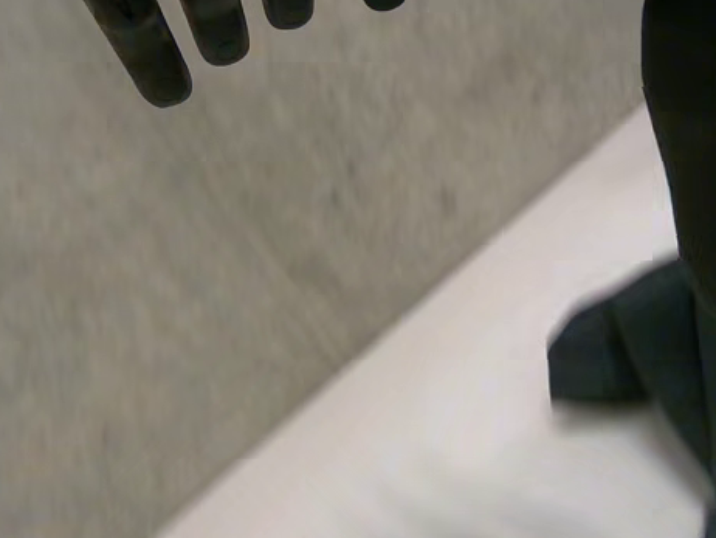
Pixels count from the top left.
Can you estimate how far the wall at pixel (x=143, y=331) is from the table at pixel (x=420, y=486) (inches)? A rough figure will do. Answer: approx. 13 in
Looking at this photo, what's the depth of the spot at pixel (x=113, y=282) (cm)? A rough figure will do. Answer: approx. 57 cm
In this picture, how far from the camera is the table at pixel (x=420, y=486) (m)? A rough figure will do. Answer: approx. 0.36 m
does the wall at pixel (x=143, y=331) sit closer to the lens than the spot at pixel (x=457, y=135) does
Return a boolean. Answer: true
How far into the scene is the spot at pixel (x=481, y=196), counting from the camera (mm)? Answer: approx. 721 mm
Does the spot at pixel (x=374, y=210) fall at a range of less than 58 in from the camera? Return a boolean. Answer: true
